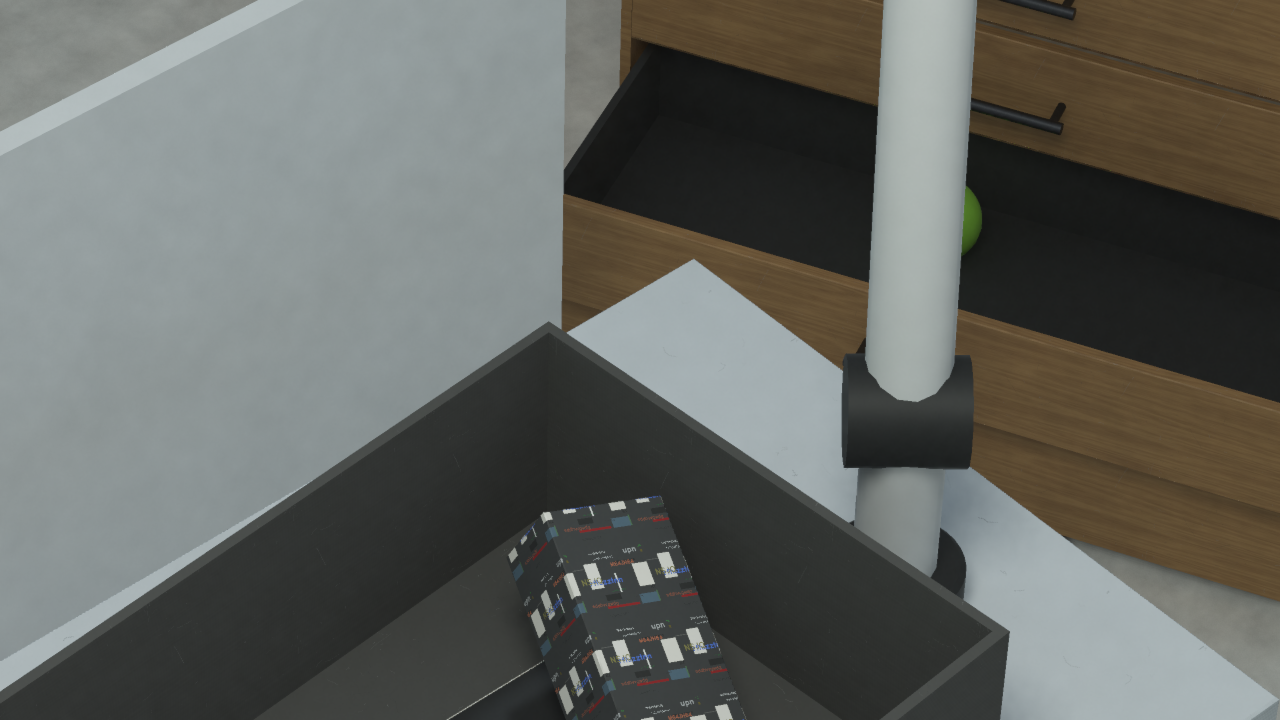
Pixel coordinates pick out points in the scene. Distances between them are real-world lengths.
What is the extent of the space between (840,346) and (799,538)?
1060mm

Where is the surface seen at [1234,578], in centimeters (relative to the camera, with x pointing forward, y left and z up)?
(399.2, -52.0, -19.1)

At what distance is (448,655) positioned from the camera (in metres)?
3.022

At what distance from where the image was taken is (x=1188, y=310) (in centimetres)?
407.3

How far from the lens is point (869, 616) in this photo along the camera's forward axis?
2905 millimetres

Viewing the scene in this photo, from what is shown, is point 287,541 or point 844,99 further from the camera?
point 844,99

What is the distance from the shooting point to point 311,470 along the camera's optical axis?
3412 mm

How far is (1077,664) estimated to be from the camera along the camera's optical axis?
303.3 centimetres

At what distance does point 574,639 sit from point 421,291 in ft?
1.786

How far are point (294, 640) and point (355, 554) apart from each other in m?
0.068

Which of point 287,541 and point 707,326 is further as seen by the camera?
point 707,326

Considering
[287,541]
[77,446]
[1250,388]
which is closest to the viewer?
[287,541]

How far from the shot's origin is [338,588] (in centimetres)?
297.3

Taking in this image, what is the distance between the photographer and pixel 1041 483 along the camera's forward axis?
4012 mm

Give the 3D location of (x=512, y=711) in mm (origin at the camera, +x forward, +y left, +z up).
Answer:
(2975, 83, -229)

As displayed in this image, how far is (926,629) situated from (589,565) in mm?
221

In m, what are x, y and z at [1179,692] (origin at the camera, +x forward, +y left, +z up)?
(3.016, -0.356, -0.220)

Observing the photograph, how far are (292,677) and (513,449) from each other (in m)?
0.215

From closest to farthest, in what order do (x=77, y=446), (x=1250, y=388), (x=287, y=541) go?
1. (x=287, y=541)
2. (x=77, y=446)
3. (x=1250, y=388)

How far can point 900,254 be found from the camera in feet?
9.422

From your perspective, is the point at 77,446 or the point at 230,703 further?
the point at 77,446

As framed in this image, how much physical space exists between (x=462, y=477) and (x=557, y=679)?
167mm

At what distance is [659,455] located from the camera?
2987 mm
